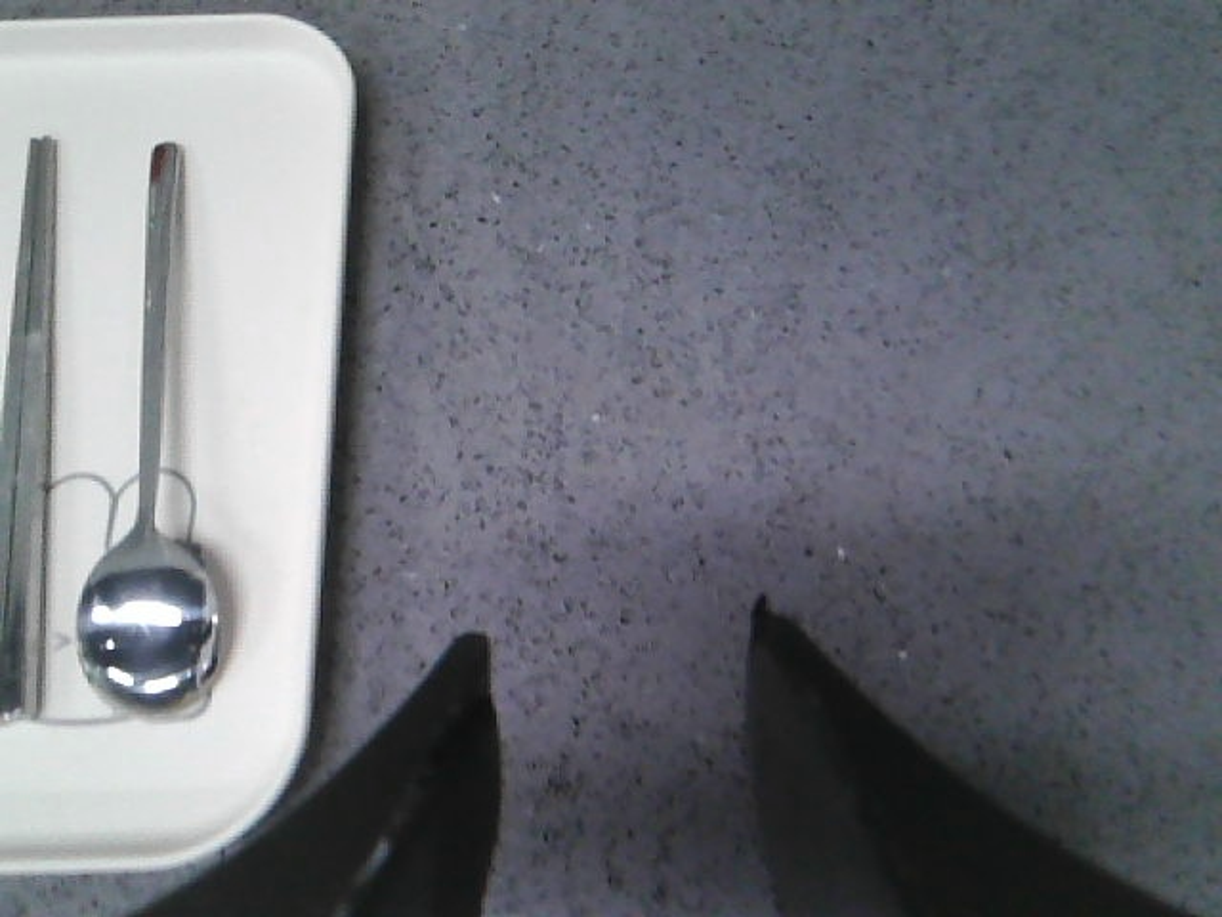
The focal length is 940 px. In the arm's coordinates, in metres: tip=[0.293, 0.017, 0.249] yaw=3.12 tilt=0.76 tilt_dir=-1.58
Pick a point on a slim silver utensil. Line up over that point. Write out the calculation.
Slim silver utensil: at (146, 612)
Spot straight below the gripper: (638, 770)
Gap right in the picture ≈ -0.127 m
Gap up in the picture ≈ 0.041 m
Picture right, in the arm's axes = (cos(yaw), sin(yaw)) = (cos(3.12), sin(3.12)) = (-1.000, 0.022)
Picture up, in the arm's axes = (-sin(yaw), cos(yaw)) = (-0.022, -1.000)
Move = gap right * picture right + gap up * picture up = -0.127 * (-1.000, 0.022) + 0.041 * (-0.022, -1.000) = (0.126, -0.044) m
New position = tip + move = (0.293, 0.017) + (0.126, -0.044) = (0.419, -0.027) m
Distance to move = sqrt(0.126^2 + (-0.044)^2) = 0.133 m
Lined up to begin with (within 0.02 m)? 0.133 >= 0.02, so no
